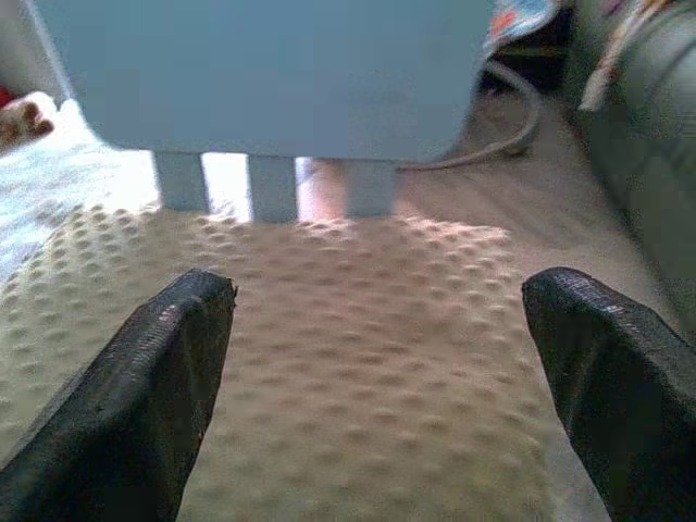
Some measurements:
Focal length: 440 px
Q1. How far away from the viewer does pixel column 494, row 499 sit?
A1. Estimated at 22.2 cm.

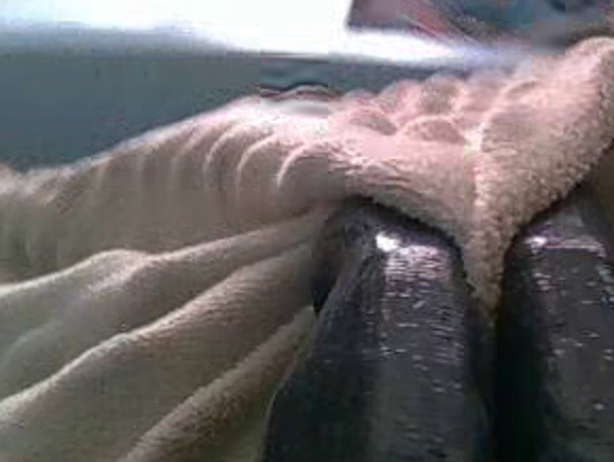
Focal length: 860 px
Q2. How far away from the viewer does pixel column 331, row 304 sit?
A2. Estimated at 7.7 cm.

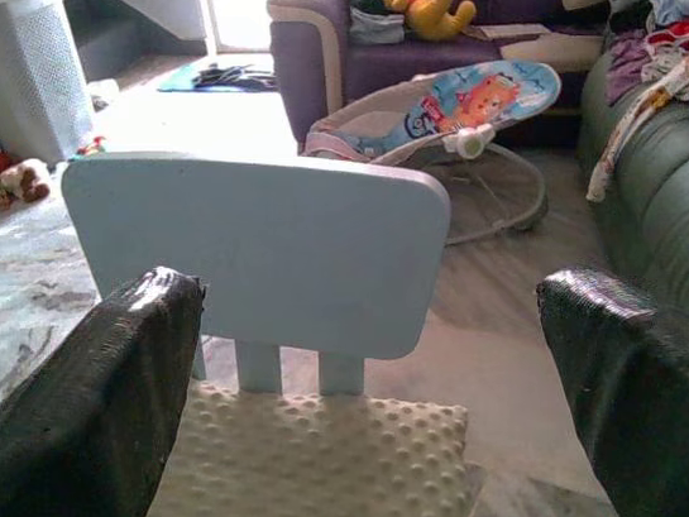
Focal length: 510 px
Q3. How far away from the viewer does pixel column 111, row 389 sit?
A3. Estimated at 6.4 cm.

